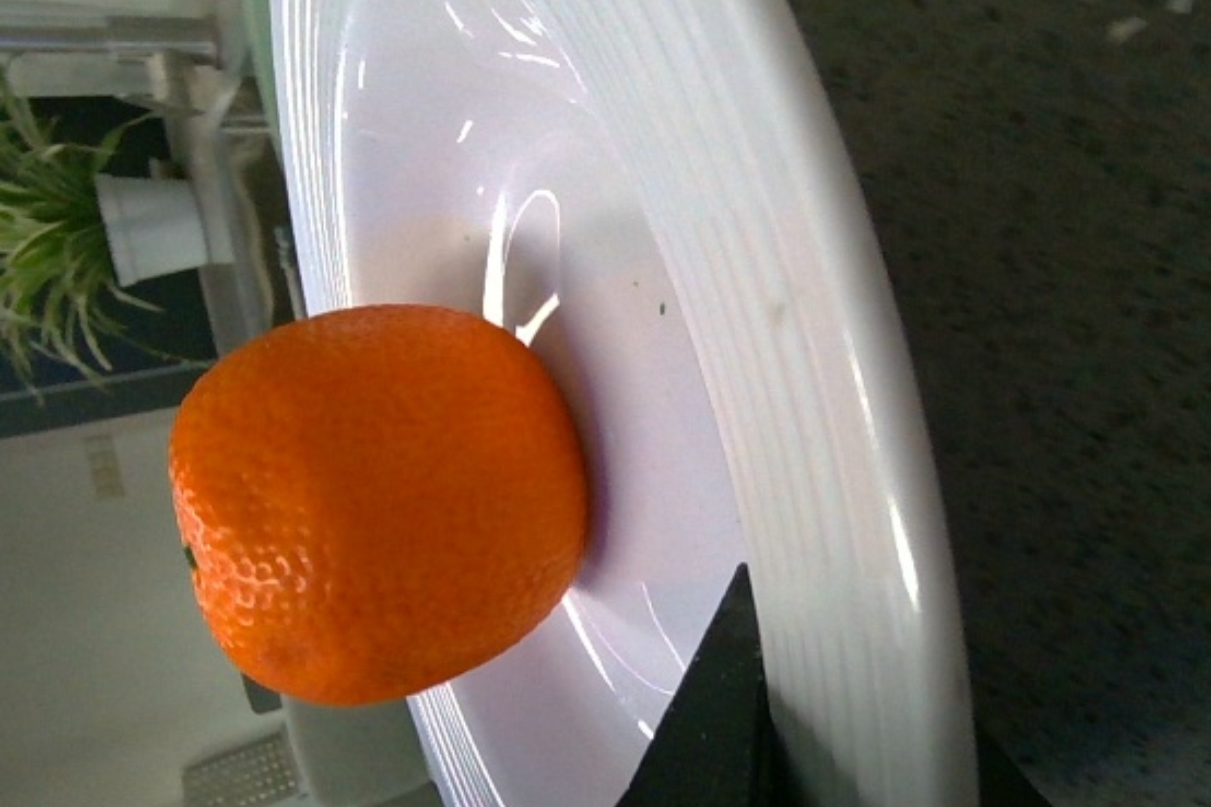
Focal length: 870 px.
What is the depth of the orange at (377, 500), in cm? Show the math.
Actual size ≈ 6.2 cm
Endpoints: (188, 548), (581, 450)
Apparent size = √((581 − 188)² + (548 − 450)²) = 405 px
Distance = focal length × actual size ÷ apparent size = 870 × 6.2 ÷ 405 = 13.3 cm
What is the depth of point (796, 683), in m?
0.070
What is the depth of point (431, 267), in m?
0.183
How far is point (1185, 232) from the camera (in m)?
0.120
